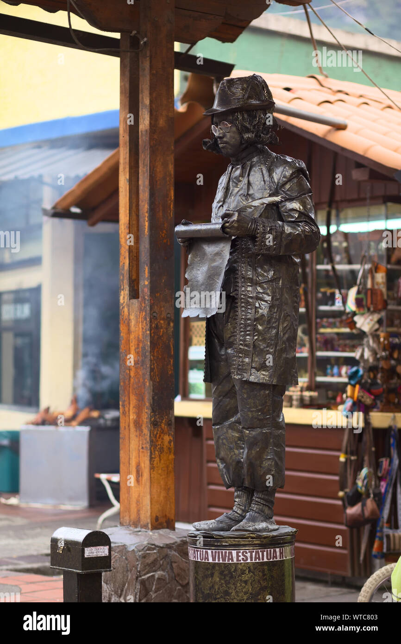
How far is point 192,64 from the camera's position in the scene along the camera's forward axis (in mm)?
6578

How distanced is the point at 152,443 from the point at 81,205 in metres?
4.93

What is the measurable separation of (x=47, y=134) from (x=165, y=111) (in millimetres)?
6652

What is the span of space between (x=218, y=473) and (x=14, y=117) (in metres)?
7.05

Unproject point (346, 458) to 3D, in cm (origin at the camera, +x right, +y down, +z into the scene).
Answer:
(116, 109, 733)

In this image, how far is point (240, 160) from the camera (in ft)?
15.0

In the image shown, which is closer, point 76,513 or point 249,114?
point 249,114

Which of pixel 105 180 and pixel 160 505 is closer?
pixel 160 505

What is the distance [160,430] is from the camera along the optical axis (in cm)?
534

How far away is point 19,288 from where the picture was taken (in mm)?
13352

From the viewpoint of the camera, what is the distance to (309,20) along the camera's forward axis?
6.90m

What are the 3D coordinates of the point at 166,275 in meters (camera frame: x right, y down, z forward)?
(-0.20, -0.27, 5.41)

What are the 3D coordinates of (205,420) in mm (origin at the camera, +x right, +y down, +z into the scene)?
(47, 951, 8891)

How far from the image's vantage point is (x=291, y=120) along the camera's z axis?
759 cm

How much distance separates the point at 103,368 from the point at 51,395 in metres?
0.89

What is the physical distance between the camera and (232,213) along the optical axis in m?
4.20

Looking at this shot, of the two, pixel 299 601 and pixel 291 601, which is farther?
pixel 299 601

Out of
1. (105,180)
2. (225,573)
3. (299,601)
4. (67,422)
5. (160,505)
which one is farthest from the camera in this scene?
(67,422)

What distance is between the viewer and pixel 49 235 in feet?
42.4

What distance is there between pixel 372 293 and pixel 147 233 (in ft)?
9.00

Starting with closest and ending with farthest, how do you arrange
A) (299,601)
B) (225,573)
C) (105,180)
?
(225,573), (299,601), (105,180)

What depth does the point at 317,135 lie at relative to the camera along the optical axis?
7352 mm

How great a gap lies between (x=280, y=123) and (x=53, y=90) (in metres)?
6.30
